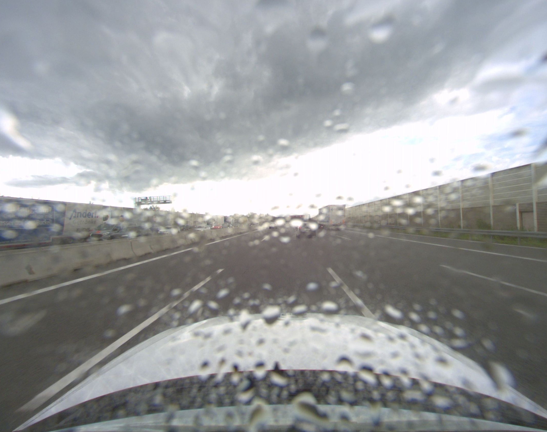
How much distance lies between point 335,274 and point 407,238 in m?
15.6

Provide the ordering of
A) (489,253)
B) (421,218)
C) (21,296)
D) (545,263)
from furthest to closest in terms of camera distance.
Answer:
(421,218) > (489,253) > (545,263) > (21,296)

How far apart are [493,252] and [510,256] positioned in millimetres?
1324

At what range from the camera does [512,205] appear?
20222 millimetres

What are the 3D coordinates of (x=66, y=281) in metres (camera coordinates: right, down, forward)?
(-5.58, 1.75, 6.93)

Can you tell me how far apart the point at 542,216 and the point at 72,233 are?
40.0m

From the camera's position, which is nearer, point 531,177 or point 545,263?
point 545,263

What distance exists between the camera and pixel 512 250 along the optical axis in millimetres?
11185

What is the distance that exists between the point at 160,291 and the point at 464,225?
3095cm

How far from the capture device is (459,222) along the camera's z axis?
2683 centimetres

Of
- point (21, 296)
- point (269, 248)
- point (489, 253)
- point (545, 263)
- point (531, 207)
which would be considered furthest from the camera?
point (531, 207)

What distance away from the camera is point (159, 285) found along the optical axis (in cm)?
624

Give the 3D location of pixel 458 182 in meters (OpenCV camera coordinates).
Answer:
(20.87, -3.75, 27.03)

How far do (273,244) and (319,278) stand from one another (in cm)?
1018

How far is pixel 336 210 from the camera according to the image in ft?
121

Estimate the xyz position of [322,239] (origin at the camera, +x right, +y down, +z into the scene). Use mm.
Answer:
(4127, 1938, 20234)

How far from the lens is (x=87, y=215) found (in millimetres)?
26348

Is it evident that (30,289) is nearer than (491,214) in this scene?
Yes

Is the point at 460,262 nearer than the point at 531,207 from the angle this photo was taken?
Yes

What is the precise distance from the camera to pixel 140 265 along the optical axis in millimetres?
9427

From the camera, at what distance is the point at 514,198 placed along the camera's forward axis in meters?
20.2

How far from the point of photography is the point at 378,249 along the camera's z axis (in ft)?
41.9

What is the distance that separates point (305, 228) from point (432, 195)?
2196 centimetres
